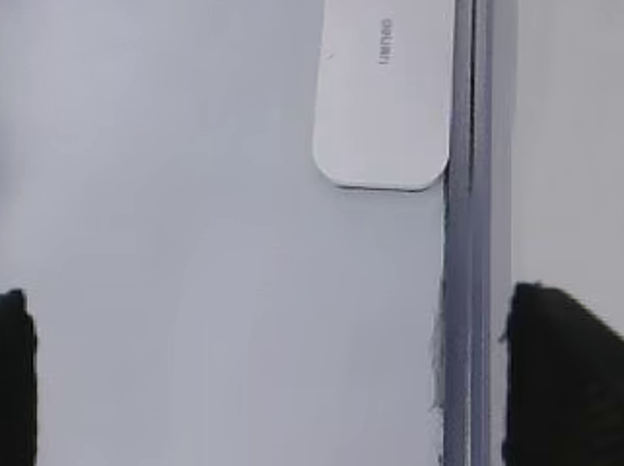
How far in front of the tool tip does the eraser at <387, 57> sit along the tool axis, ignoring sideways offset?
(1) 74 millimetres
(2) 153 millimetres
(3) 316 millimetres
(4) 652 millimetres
3

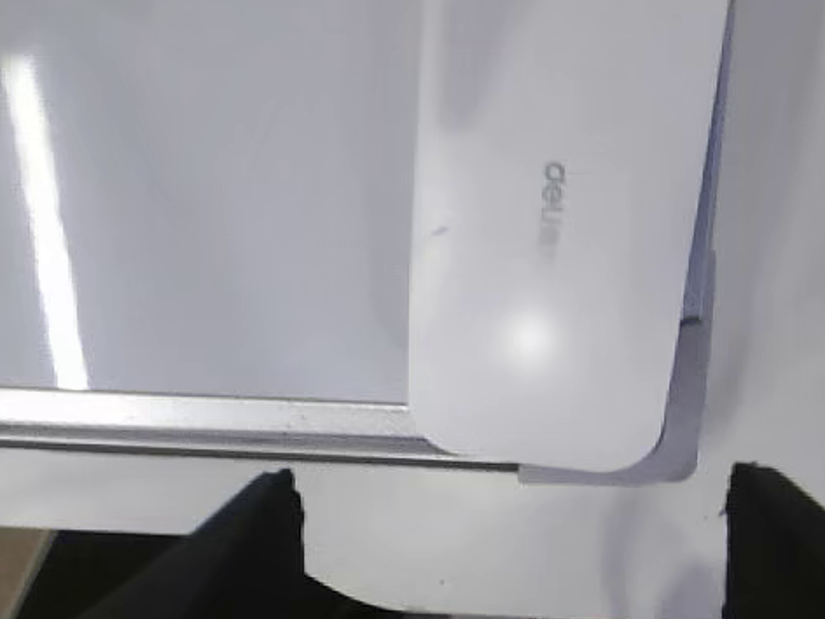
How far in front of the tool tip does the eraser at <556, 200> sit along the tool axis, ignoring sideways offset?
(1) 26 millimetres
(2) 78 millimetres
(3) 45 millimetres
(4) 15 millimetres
2

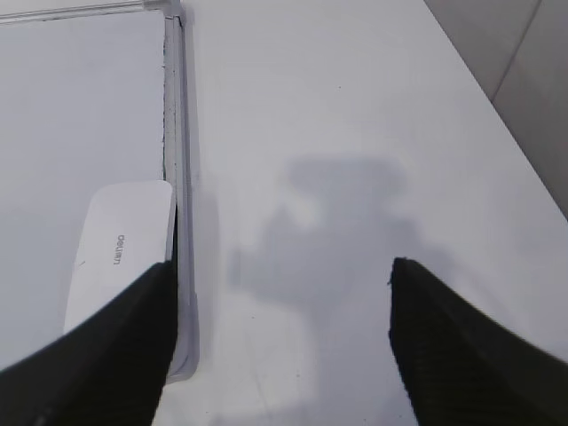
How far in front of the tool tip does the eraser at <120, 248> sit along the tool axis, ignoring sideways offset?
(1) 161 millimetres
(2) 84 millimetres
1

